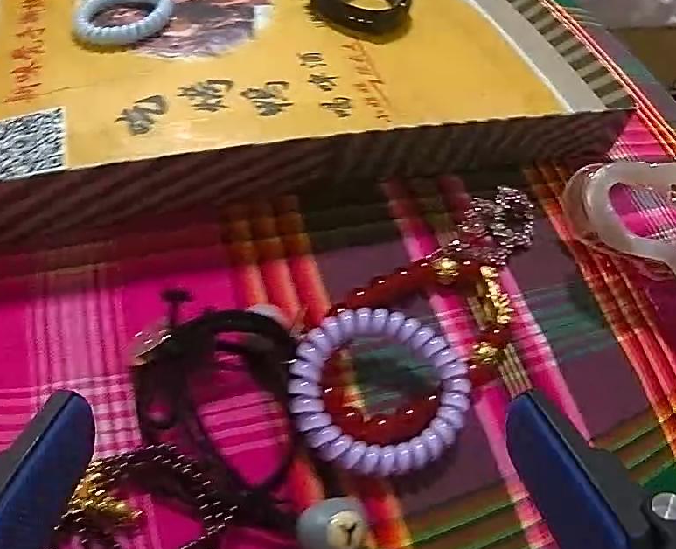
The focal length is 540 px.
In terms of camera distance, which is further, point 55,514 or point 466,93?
point 466,93

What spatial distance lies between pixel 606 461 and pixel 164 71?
0.231 m

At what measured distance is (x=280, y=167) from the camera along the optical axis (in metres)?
0.185

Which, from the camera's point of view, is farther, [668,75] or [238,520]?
[668,75]

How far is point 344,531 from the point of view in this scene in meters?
0.129

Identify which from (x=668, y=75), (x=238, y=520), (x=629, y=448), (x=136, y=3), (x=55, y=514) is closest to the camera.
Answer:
(x=55, y=514)

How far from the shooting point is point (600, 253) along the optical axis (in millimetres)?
224

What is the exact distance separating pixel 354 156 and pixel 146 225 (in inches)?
3.15

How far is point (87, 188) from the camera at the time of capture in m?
0.158

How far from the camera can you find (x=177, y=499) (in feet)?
0.452

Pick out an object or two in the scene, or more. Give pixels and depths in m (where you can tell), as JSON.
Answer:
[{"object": "purple coil tie", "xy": [380, 392]}, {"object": "sparkly trinket", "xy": [503, 221], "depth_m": 0.211}, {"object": "pale blue bracelet", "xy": [124, 17]}, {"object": "red bead bracelet", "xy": [398, 287]}, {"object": "yellow box lid", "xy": [275, 184], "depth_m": 0.193}]

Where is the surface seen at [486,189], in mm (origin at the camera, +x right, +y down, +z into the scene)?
(67, -37, 232)

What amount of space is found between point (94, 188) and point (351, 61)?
0.153 metres

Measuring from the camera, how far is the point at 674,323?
0.211 m

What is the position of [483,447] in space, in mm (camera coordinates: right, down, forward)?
(47, 56, 165)

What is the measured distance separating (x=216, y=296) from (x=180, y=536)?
0.260 feet

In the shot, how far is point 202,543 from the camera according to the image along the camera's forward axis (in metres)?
0.125

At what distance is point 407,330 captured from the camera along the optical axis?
0.163 meters
